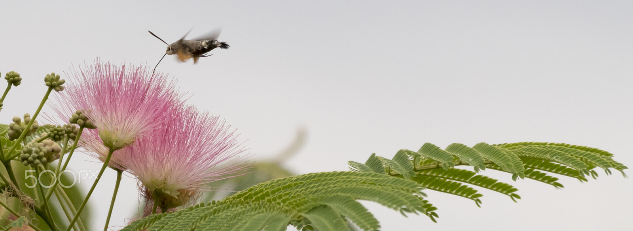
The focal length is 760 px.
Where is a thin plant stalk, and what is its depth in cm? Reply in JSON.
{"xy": [66, 160], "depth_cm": 41.1}
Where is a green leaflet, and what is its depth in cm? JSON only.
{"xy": [473, 181], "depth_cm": 45.8}
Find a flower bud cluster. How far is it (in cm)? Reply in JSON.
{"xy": [40, 153], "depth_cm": 41.0}
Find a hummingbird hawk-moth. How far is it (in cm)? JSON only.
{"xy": [193, 46], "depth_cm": 50.1}
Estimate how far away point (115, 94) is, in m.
0.442
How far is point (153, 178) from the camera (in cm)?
45.4
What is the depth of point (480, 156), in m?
0.447
